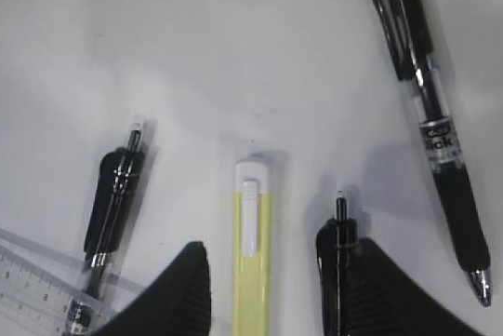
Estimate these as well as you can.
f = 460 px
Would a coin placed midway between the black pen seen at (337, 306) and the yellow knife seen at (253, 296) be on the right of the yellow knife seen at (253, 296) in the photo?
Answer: yes
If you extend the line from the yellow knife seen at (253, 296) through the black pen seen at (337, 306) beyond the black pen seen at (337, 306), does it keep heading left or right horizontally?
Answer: right
